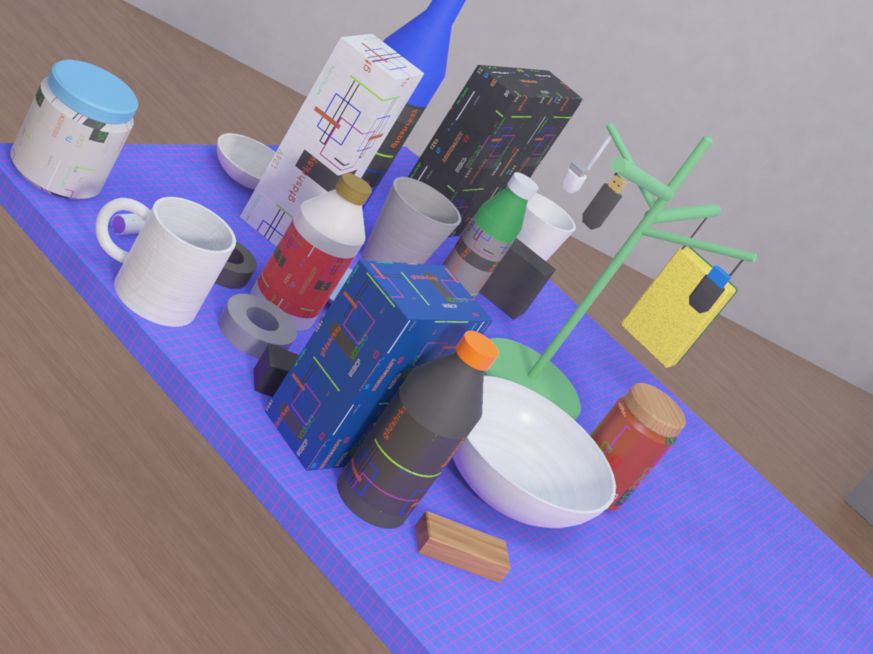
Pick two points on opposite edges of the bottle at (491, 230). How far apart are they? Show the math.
Physical size ≈ 4.8 cm
Edges: (473, 218), (511, 244)
Size in pixels = √((511 - 473)² + (244 - 218)²) = 46 px
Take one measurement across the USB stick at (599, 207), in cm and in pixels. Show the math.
Physical size ≈ 5.1 cm
Edges: (587, 226), (621, 178)
Size in pixels = √((621 - 587)² + (226 - 178)²) = 59 px
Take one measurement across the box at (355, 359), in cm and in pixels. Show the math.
Physical size ≈ 19.0 cm
Edges: (279, 432), (449, 270)
Size in pixels = √((449 - 279)² + (432 - 270)²) = 235 px
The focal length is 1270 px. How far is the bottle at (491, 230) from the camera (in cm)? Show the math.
Depth = focal length · physical size / size in pixels = 1270 · 4.8 / 46 = 132.5 cm
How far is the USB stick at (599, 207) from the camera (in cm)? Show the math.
Depth = focal length · physical size / size in pixels = 1270 · 5.1 / 59 = 109.8 cm
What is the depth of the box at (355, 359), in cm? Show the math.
Depth = focal length · physical size / size in pixels = 1270 · 19.0 / 235 = 102.7 cm
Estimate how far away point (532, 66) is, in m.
4.119
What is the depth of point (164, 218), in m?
1.071
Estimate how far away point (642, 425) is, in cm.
115.7
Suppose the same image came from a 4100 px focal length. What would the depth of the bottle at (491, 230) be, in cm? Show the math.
Depth = focal length · physical size / size in pixels = 4100 · 4.8 / 46 = 427.8 cm
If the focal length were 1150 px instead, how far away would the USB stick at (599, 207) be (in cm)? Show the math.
Depth = focal length · physical size / size in pixels = 1150 · 5.1 / 59 = 99.4 cm
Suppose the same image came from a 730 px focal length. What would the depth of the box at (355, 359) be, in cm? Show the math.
Depth = focal length · physical size / size in pixels = 730 · 19.0 / 235 = 59.0 cm
